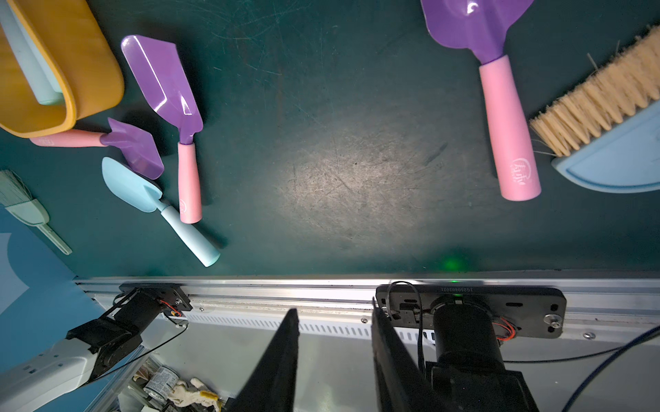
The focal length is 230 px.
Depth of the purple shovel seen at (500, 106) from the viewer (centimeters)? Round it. 17 cm
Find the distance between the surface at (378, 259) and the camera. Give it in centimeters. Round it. 29 cm
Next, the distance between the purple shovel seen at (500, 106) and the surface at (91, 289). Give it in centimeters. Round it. 93 cm
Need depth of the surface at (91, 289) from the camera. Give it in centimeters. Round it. 62 cm
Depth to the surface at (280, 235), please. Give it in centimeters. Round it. 32 cm
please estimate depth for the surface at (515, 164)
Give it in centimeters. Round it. 17 cm
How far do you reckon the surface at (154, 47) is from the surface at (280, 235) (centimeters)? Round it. 23 cm
